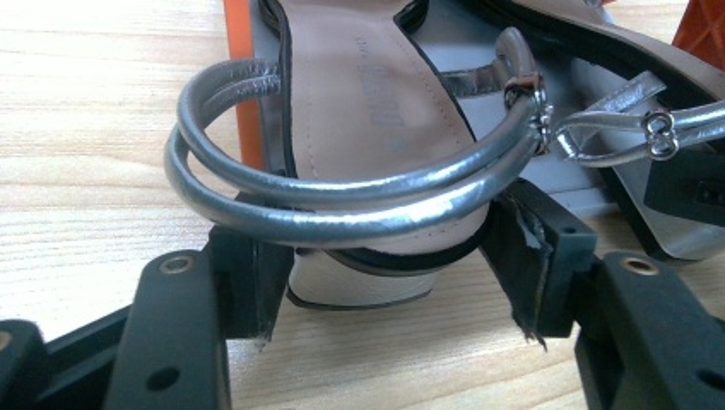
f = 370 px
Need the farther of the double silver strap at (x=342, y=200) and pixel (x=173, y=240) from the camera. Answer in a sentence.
Between pixel (x=173, y=240) and the double silver strap at (x=342, y=200), the one that lies farther from the camera is pixel (x=173, y=240).
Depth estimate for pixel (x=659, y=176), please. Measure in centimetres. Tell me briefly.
Pixel (x=659, y=176) appears at a camera distance of 12.3 cm.
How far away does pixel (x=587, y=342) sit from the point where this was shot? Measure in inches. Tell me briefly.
Looking through the camera, pixel (x=587, y=342) is about 2.8 in away.
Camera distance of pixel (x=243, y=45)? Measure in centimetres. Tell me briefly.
Pixel (x=243, y=45) has a depth from the camera of 9.9 cm.
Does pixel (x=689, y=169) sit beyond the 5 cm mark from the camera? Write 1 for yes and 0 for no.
1
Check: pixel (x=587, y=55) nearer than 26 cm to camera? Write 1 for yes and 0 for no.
1
